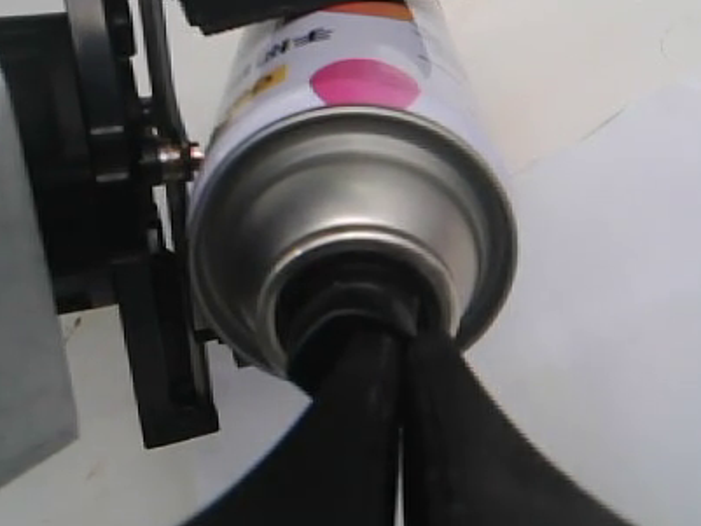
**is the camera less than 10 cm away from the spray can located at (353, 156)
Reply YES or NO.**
NO

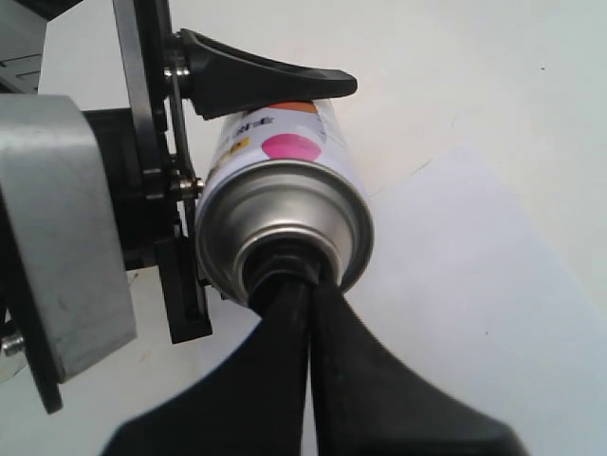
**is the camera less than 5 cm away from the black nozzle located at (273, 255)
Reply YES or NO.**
NO

